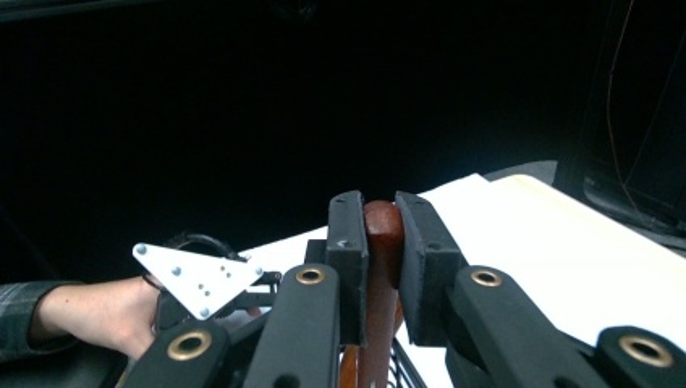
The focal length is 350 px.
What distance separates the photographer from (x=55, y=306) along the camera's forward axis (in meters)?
0.304

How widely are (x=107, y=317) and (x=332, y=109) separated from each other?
0.812 metres

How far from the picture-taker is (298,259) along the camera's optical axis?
451 mm

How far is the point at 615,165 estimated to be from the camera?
51.94 inches

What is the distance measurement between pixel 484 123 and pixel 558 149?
1.415 feet

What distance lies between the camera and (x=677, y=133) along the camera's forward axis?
1144 millimetres

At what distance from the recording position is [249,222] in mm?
1099

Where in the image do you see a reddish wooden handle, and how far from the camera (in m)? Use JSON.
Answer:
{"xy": [382, 243], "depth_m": 0.091}

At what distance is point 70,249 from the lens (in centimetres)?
97.3

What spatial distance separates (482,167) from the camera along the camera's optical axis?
1328 millimetres

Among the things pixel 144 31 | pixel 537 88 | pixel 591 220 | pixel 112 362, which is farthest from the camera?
pixel 537 88

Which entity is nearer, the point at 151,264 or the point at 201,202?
the point at 151,264

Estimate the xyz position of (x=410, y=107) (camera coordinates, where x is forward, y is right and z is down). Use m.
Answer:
(1.091, 0.210, -0.268)

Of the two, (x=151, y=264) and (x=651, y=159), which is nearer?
(x=151, y=264)

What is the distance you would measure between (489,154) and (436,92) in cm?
36.8

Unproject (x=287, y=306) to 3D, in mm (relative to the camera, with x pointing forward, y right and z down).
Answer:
(62, -10, 20)

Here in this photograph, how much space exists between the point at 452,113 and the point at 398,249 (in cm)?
115.7

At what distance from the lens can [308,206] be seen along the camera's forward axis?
114.1cm
